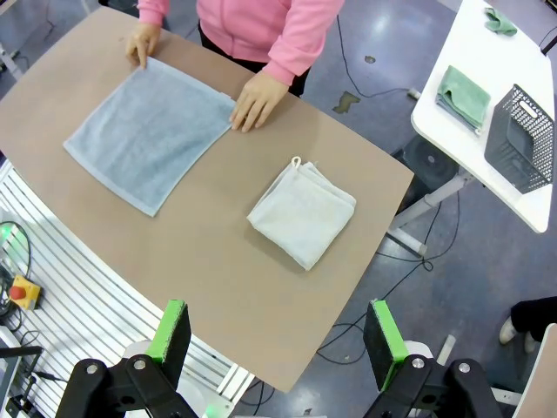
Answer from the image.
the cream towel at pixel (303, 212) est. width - 0.17 m.
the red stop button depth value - 0.60 m.
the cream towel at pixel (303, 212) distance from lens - 0.65 m.
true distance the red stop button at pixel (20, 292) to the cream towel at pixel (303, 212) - 0.75 m.
